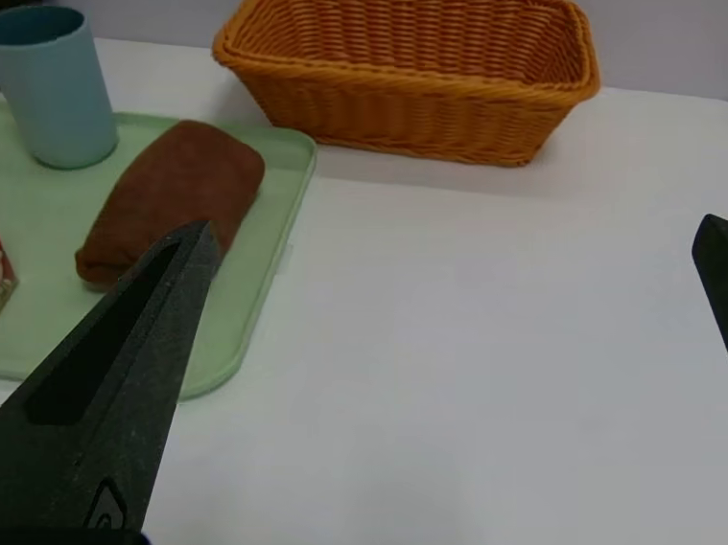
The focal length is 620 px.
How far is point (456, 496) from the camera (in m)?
0.31
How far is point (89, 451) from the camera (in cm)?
7.0
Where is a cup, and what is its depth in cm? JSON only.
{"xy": [63, 111], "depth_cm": 44.6}
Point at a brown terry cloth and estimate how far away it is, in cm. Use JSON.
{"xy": [191, 180], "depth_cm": 39.4}
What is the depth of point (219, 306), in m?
0.39
